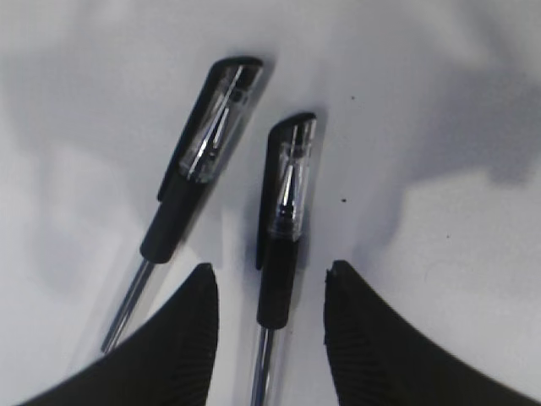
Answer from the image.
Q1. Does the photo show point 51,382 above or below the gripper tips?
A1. below

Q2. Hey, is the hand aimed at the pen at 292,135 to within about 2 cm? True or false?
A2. false

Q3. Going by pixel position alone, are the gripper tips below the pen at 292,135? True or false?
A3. true

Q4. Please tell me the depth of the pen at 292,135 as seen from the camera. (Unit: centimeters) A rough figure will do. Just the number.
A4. 11

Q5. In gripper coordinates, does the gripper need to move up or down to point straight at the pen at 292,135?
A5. up

